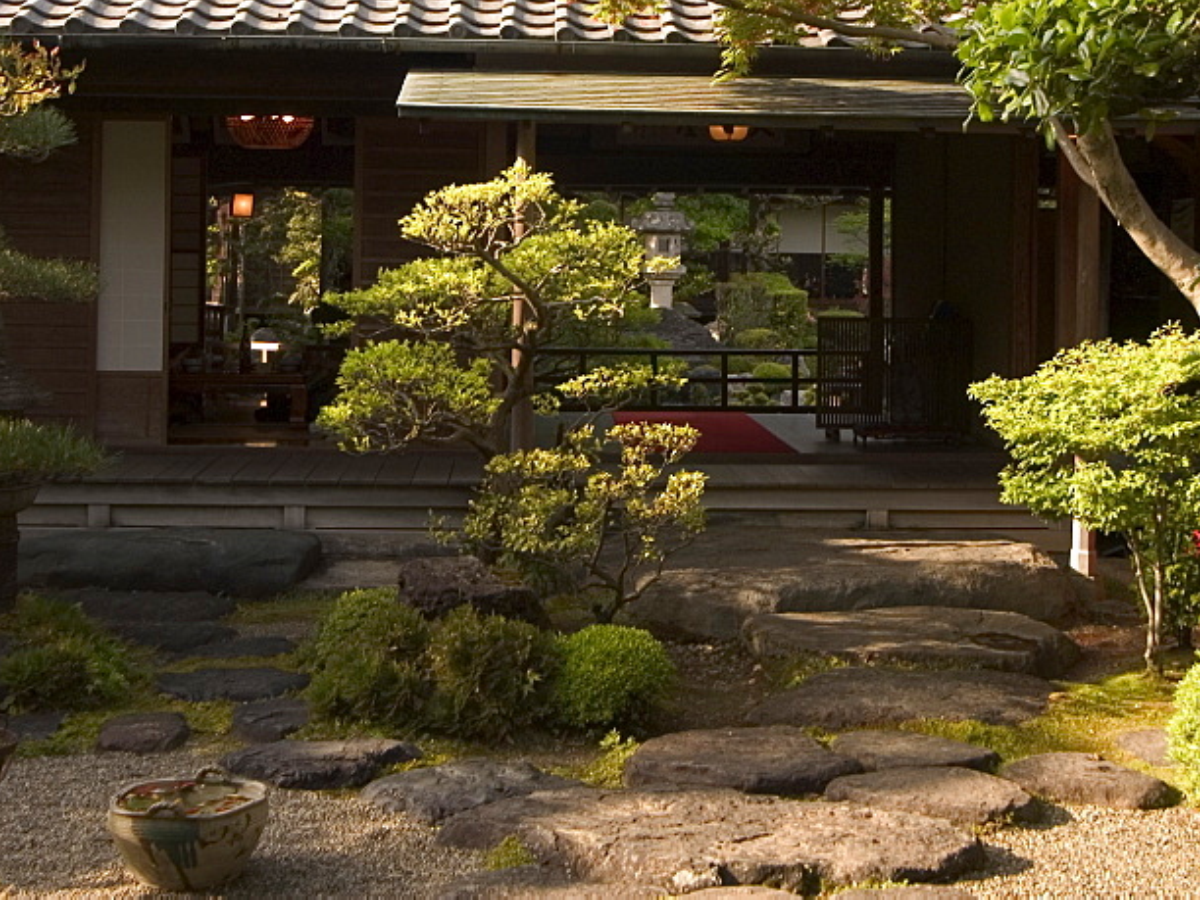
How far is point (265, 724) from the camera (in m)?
7.398
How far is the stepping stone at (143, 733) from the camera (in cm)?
724.2
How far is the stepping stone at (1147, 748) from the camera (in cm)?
709.8
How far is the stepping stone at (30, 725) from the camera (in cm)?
743.8
